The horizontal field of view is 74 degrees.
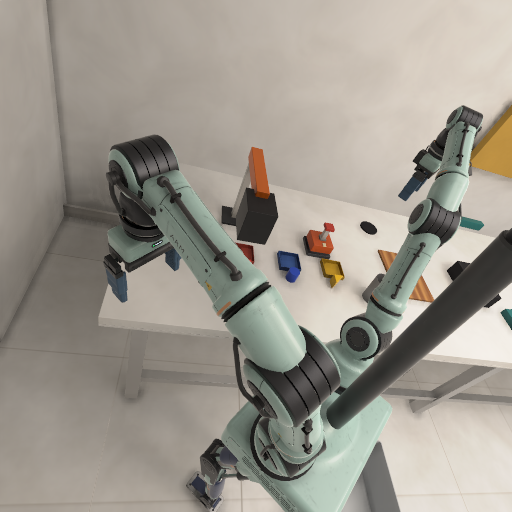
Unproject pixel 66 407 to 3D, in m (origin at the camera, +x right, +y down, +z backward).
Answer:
(-0.832, 0.665, -1.480)

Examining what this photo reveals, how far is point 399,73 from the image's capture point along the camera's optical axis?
1732 millimetres

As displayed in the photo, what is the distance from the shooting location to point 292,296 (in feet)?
4.208

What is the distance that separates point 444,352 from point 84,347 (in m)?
1.635

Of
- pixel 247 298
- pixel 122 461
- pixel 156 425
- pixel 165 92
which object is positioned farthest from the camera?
pixel 165 92

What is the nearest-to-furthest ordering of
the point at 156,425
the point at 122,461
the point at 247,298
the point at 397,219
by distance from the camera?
the point at 247,298 → the point at 122,461 → the point at 156,425 → the point at 397,219

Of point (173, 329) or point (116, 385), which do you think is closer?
point (173, 329)

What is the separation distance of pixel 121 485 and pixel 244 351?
54.54 inches

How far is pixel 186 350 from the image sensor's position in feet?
6.002

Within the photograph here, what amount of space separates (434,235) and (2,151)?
1.517 metres

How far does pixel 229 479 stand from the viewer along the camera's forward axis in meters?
1.489

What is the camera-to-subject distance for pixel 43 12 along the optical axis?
1.426m

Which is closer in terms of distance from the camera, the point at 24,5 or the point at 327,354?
the point at 327,354

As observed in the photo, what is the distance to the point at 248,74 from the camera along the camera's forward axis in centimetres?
169.2

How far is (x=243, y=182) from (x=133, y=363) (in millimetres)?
837

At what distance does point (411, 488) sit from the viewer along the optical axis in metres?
1.710

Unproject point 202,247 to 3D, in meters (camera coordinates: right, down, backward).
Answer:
(-0.057, -0.009, -0.357)

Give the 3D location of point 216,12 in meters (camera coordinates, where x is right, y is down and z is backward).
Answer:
(-0.175, -1.081, -1.497)

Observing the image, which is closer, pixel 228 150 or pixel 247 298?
pixel 247 298

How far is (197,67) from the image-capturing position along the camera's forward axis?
165.5 centimetres

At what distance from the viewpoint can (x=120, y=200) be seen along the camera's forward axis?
42.7 centimetres

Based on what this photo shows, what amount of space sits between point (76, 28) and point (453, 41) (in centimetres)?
176.9

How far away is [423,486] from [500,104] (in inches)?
82.73
